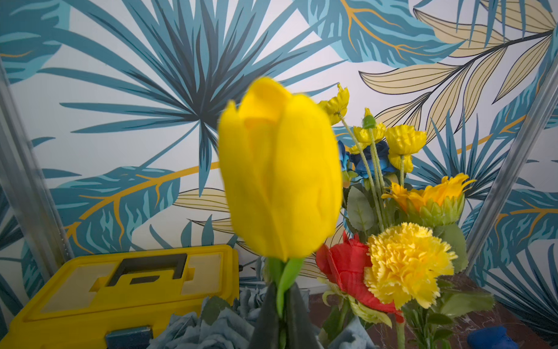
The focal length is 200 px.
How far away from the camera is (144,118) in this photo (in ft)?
1.289

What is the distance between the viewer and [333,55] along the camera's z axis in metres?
0.430

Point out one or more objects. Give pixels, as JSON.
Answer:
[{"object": "yellow tulip", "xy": [280, 175]}]

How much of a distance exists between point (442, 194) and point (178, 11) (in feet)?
1.484

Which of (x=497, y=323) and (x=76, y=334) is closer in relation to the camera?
(x=76, y=334)

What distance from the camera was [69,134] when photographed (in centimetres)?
37.4

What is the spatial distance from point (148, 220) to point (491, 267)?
1.079 m

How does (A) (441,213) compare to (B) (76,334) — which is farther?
(B) (76,334)

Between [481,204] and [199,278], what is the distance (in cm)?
91.2

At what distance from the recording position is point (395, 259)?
0.164 metres

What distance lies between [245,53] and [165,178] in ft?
0.961

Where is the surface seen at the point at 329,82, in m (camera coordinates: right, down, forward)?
(0.112, -0.190, 0.449)

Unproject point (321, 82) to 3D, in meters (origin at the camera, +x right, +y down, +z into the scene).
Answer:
(0.093, -0.189, 0.445)

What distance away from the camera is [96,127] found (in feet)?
1.246

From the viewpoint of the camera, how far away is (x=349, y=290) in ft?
0.627

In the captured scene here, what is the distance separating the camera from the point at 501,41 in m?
0.493

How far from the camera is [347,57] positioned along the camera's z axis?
43.8cm

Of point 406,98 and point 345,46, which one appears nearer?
point 345,46
